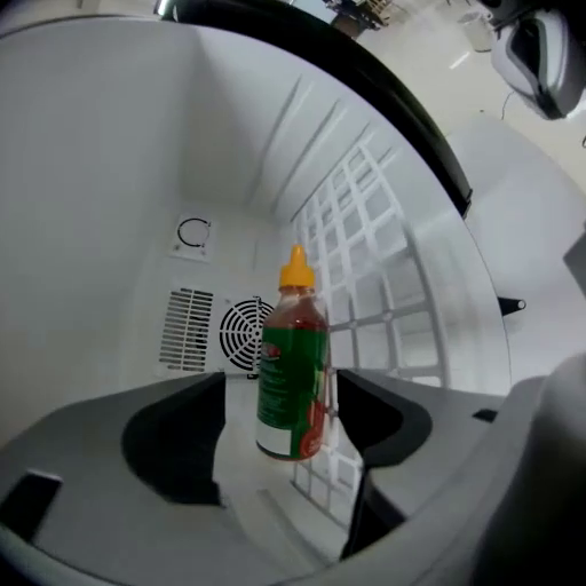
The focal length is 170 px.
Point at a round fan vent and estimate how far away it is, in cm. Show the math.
Location: (240, 331)
Edge pixels: (233, 364), (251, 299)
Apparent span = √((251 - 233)² + (364 - 299)²) = 67 px
Real span ≈ 7.2 cm
Distance = focal length × real span / apparent span = 170 × 7.2 / 67 = 18.3 cm
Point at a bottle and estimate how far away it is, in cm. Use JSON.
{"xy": [292, 366], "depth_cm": 10.0}
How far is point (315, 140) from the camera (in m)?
0.145
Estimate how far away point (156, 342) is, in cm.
13.6
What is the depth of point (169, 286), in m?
0.161
